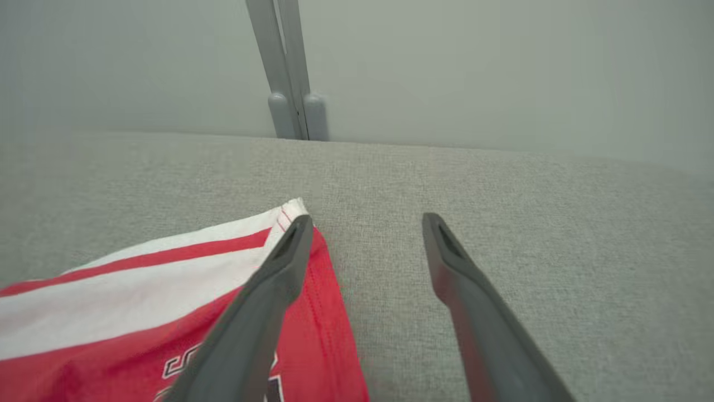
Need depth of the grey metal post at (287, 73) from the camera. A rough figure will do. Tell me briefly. About 486 mm from the camera.
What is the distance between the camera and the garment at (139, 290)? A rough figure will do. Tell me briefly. Maybe 144 mm.
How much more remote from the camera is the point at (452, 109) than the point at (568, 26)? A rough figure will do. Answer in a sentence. The gap is 127 mm.
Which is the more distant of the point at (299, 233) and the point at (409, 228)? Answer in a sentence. The point at (409, 228) is further away.
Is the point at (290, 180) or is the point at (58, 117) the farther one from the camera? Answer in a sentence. The point at (58, 117) is the farther one.
